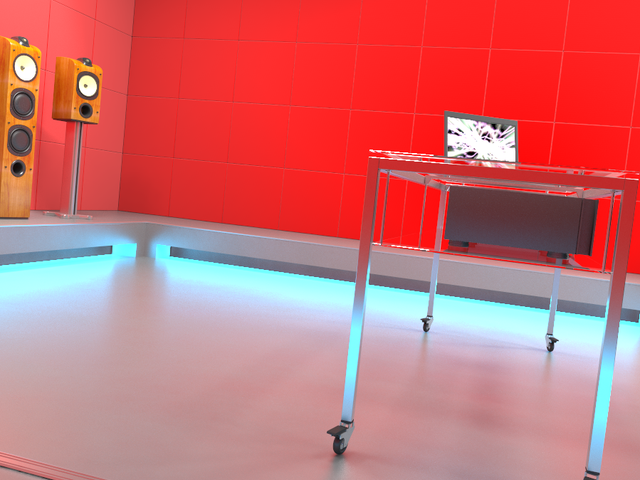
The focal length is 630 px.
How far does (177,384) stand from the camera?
1813 mm

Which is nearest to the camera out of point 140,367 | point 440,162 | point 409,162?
point 409,162

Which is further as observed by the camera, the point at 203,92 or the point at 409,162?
the point at 203,92

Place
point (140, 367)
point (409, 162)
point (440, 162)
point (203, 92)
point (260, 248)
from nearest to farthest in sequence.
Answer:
point (409, 162) < point (440, 162) < point (140, 367) < point (260, 248) < point (203, 92)

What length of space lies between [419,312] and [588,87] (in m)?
2.20

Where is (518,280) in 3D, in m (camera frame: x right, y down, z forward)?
(1.20, 0.25, 3.81)

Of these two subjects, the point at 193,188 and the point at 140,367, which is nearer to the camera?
the point at 140,367

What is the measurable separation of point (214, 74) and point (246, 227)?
131 cm

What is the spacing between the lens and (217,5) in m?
5.17

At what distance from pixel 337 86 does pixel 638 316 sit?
2.68 meters

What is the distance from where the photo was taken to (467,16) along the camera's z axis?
181 inches

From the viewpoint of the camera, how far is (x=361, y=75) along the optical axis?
191 inches

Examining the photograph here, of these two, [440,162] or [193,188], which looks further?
[193,188]

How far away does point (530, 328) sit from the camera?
10.7 ft

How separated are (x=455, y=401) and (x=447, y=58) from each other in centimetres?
334

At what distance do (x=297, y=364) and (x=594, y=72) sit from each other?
338 cm

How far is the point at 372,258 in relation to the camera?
407 cm

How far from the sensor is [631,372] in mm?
2516

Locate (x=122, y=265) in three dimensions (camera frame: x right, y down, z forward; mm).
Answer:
(-1243, 163, 3992)

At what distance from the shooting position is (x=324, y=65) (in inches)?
194

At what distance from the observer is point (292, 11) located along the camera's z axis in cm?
499

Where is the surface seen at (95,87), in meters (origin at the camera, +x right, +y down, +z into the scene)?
(-1.49, -1.01, 4.17)

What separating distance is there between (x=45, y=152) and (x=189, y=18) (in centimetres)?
165
